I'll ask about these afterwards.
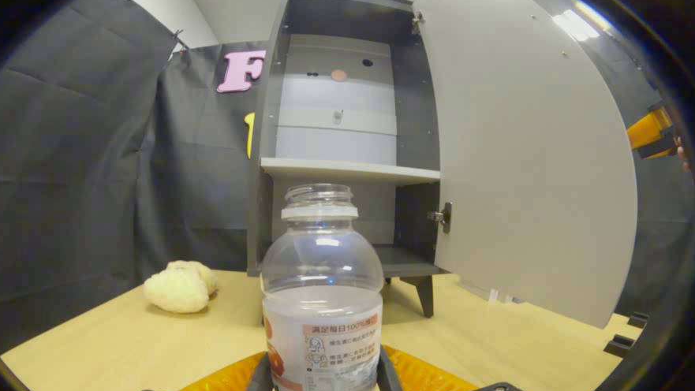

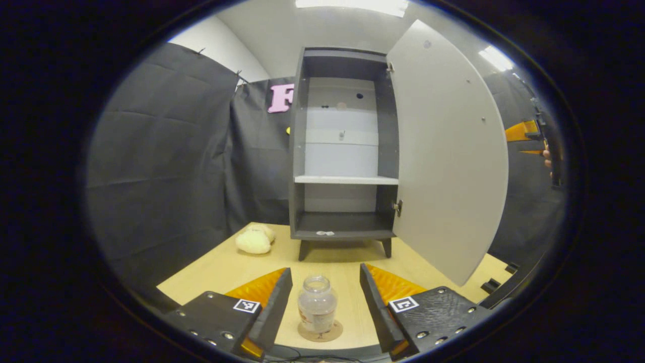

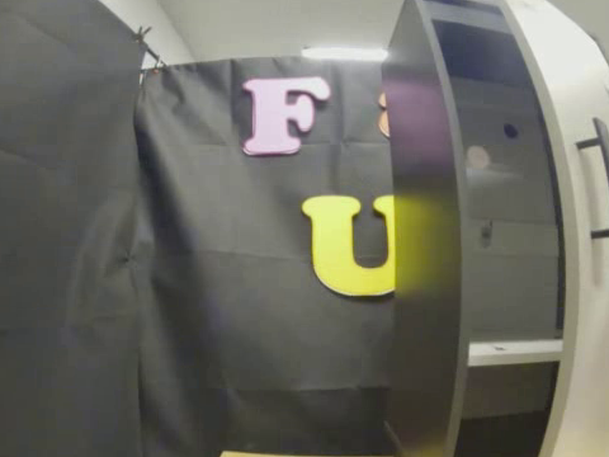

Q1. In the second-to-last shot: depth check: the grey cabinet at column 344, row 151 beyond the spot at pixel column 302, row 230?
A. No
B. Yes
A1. B

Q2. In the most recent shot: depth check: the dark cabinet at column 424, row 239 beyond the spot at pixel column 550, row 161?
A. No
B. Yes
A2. A

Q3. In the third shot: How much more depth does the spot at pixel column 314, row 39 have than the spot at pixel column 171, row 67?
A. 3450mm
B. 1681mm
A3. B

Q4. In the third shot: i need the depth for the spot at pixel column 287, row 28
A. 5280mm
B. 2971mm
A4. B

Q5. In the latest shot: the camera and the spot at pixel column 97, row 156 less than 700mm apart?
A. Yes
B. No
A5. B

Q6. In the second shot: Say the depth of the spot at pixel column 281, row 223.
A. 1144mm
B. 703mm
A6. A

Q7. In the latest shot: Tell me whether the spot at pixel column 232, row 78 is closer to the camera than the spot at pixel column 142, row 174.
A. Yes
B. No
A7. B

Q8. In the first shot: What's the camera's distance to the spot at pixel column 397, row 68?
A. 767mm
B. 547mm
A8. A

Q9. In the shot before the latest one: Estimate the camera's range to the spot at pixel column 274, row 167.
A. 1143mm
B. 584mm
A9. A

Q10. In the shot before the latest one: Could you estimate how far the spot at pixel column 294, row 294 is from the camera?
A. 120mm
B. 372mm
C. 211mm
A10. B

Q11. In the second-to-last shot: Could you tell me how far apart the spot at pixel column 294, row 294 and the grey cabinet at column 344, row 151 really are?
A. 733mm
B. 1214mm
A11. A

